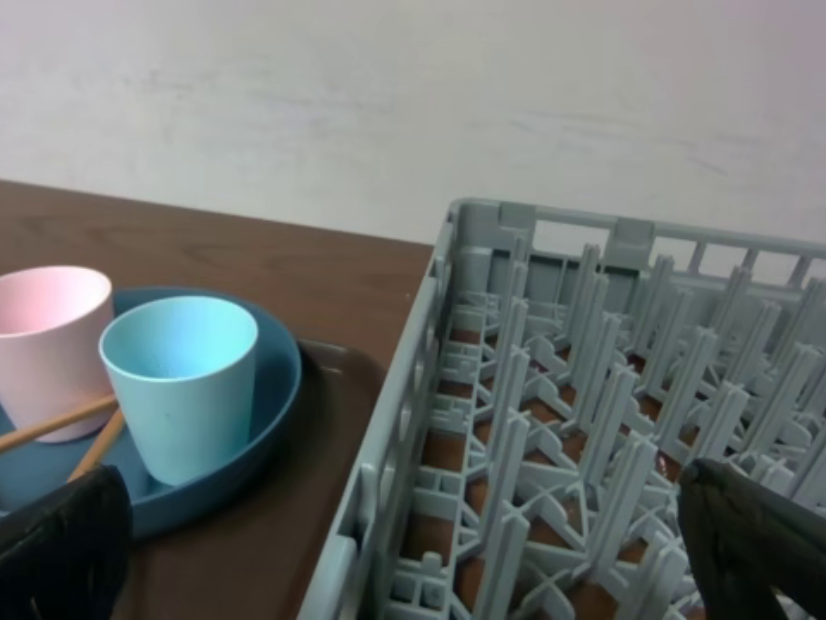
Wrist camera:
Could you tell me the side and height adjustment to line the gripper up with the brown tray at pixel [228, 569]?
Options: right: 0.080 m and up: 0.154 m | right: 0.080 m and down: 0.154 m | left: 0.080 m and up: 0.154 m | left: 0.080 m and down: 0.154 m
left: 0.080 m and down: 0.154 m
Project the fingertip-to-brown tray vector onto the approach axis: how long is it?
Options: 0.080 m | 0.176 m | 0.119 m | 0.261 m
0.119 m
